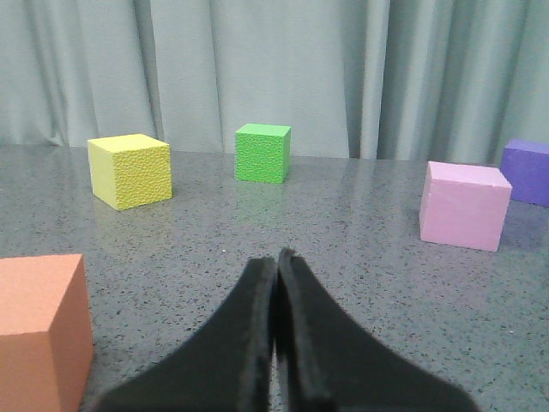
Pixel (193, 17) has a depth from the camera of 58 centimetres.
distance from pixel (431, 292) to the yellow cube seen at (130, 169) is roughly 29 centimetres
The depth of the yellow cube seen at (130, 169) is 41 centimetres.
Pixel (165, 59) is at a depth of 60 centimetres.
The z-distance from the camera to pixel (297, 36) is 60 centimetres.
Checking pixel (36, 65) against pixel (520, 267), the one with less depth is pixel (520, 267).
